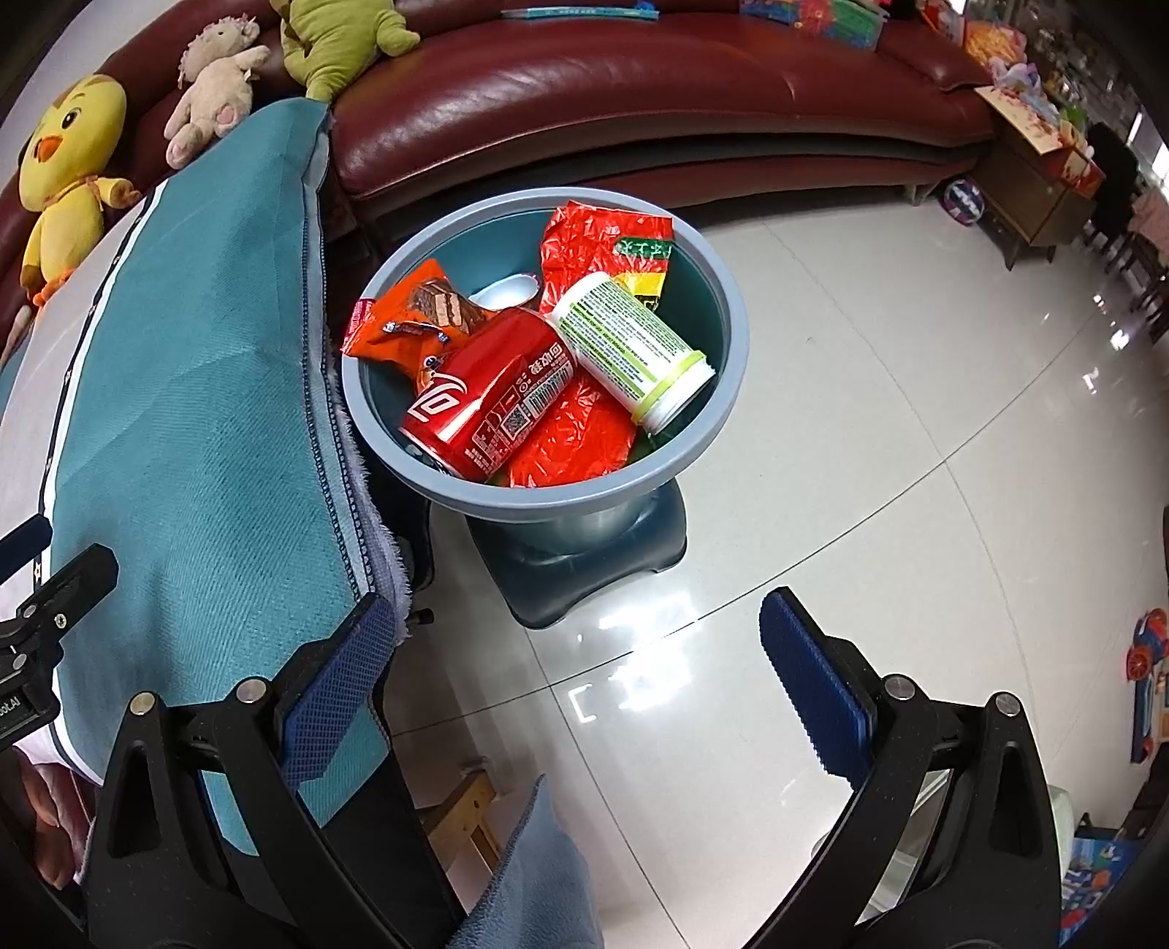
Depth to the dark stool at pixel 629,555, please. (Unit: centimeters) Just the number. 50.0
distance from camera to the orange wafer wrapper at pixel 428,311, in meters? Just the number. 0.236
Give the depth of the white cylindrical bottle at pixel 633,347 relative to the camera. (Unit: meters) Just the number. 0.230
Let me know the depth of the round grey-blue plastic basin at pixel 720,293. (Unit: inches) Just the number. 9.5
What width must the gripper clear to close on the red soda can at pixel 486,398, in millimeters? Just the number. 61
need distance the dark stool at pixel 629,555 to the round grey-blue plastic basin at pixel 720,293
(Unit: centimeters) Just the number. 32.8
